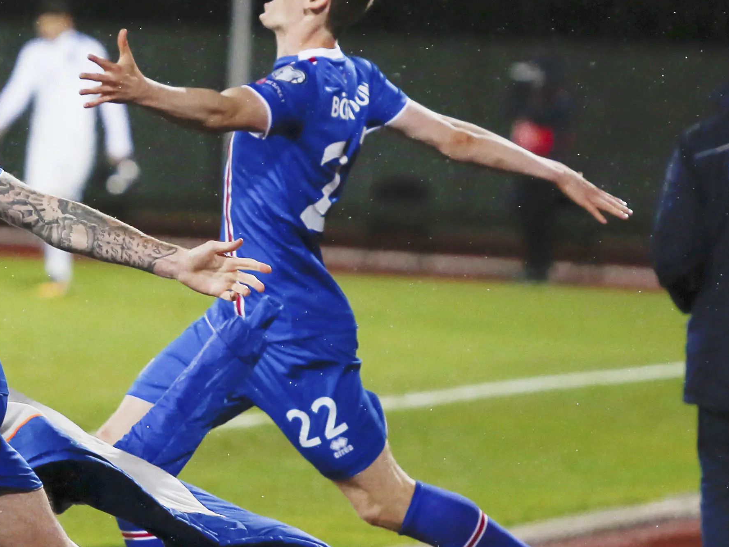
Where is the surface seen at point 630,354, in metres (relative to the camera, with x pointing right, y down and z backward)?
(2.23, 0.68, -39.16)

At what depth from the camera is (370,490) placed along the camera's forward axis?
1368cm

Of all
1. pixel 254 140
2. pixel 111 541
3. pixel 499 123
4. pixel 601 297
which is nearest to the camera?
pixel 254 140

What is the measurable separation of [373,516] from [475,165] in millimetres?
1080

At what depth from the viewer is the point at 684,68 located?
71.2 m

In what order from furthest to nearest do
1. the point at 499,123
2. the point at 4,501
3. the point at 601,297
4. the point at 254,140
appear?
the point at 499,123
the point at 601,297
the point at 254,140
the point at 4,501

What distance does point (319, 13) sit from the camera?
13.5m

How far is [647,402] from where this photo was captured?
108ft

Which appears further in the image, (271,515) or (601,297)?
(601,297)

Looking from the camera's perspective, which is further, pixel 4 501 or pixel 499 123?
pixel 499 123

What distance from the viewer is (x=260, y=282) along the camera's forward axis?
1091 centimetres

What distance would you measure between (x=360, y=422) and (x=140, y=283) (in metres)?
35.0

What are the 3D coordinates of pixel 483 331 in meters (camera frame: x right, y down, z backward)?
(1.04, 0.51, -41.08)

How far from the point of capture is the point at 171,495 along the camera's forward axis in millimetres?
12001

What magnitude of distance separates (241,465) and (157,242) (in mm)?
14371

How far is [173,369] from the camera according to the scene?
13.6 metres

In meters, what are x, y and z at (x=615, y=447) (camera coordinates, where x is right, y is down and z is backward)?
(1.52, 1.05, -28.33)

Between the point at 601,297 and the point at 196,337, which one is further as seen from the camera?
the point at 601,297

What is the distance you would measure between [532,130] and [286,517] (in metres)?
30.5

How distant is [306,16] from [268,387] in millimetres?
1075

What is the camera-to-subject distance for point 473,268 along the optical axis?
187 ft

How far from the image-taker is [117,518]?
1236 cm

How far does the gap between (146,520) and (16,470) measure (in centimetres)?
70
